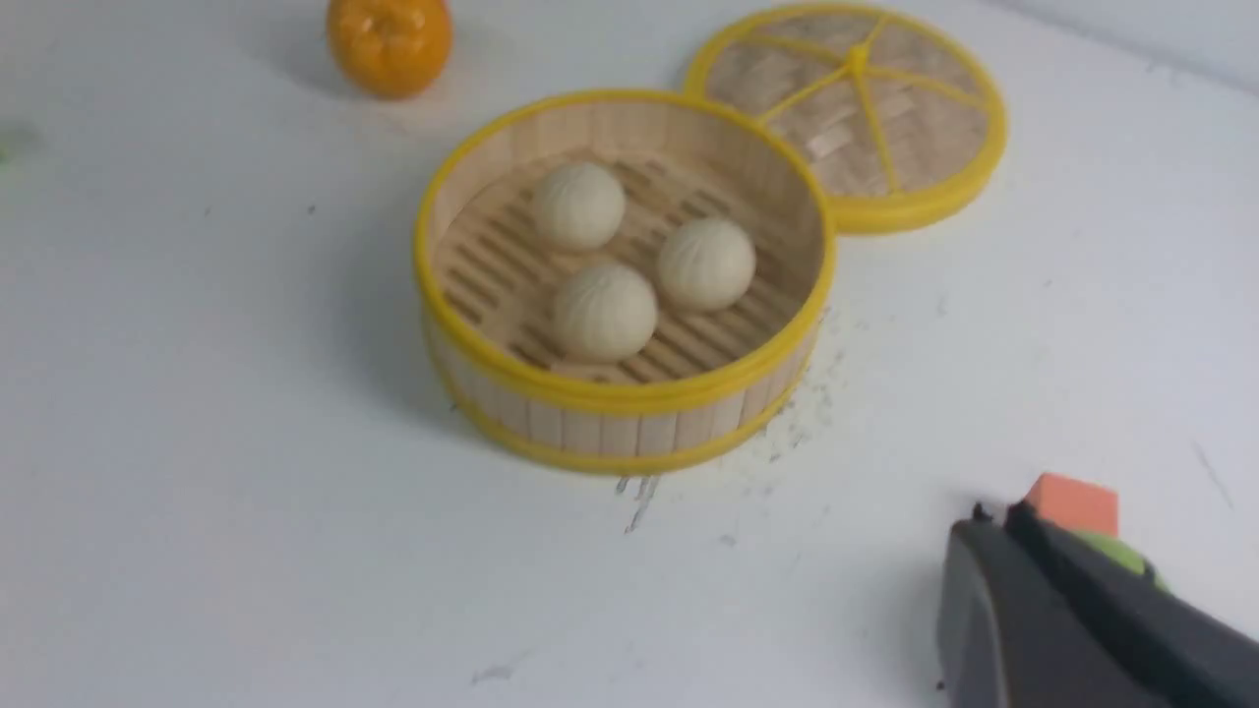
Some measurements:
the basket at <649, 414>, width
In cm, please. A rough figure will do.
approximately 20 centimetres
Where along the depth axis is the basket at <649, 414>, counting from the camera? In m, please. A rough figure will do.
approximately 0.41 metres
